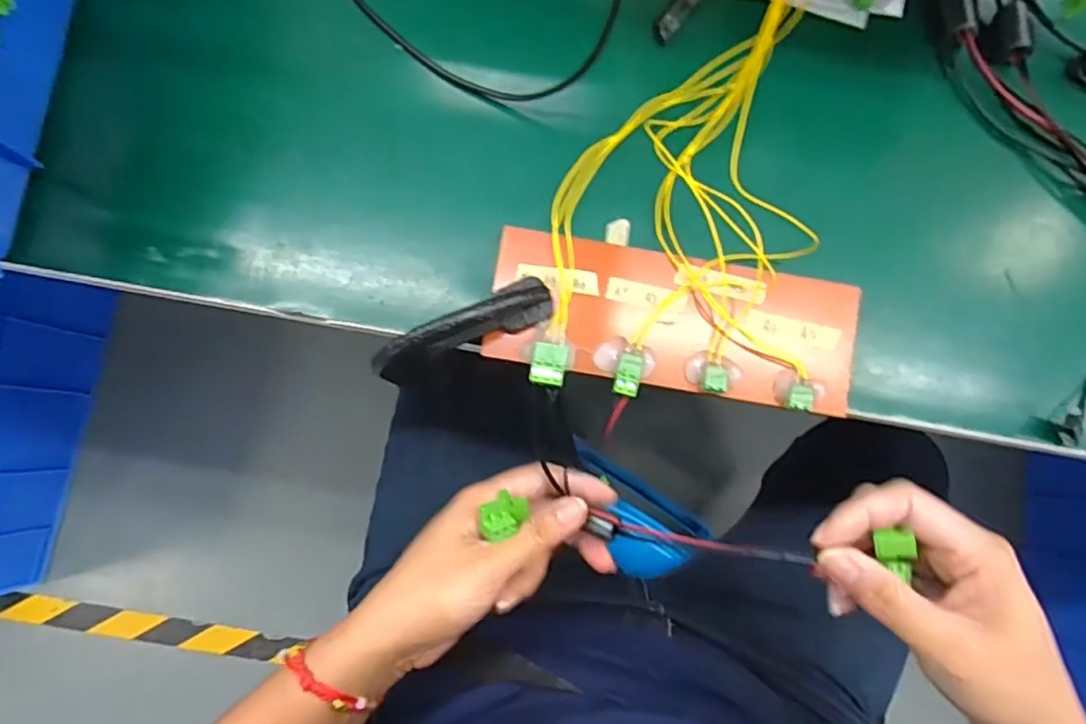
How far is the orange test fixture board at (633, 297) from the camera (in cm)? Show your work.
Opposite edges: (492, 285), (853, 348)
Actual size ~ 19.7 cm
Apparent size = sqrt((853 - 492)**2 + (348 - 285)**2) = 366 px
Focal length ~ 610 px
Distance from the camera = focal length * actual size / apparent size = 610 * 19.7 / 366 = 32.8 cm
